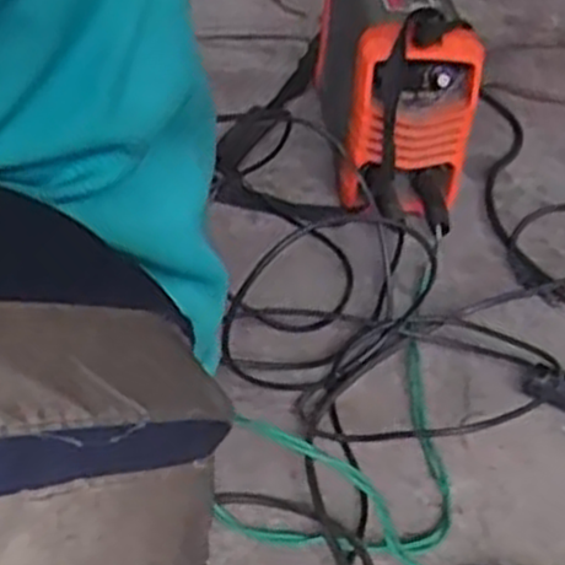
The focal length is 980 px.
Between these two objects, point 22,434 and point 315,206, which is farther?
point 315,206

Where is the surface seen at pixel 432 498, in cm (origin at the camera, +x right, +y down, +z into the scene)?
(10.2, 14.6, 66.3)

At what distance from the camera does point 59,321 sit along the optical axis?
7.33 inches

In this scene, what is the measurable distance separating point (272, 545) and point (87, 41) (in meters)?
0.443

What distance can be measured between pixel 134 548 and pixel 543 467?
1.852ft

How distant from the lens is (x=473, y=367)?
74.9 cm

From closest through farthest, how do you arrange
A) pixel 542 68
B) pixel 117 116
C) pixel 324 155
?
pixel 117 116 → pixel 324 155 → pixel 542 68

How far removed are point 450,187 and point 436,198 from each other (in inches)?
0.60

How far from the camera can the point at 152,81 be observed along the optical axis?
0.249m

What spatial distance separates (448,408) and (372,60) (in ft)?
0.946

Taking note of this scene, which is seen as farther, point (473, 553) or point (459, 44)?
point (459, 44)

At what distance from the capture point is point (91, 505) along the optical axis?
18.0 cm

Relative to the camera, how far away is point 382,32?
805 mm

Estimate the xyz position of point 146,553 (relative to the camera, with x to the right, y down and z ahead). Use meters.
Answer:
(-0.027, 0.054, 0.191)

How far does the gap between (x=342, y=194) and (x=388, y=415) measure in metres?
0.248

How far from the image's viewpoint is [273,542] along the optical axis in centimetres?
61.4

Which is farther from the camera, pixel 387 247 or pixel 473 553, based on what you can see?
pixel 387 247

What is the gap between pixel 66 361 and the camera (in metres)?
0.183

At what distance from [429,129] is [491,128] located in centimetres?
20.4

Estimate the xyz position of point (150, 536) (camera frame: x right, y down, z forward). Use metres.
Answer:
(-0.026, 0.051, 0.193)

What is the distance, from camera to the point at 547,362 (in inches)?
28.16

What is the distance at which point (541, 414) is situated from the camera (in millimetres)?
724

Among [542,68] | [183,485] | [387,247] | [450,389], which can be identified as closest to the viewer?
[183,485]
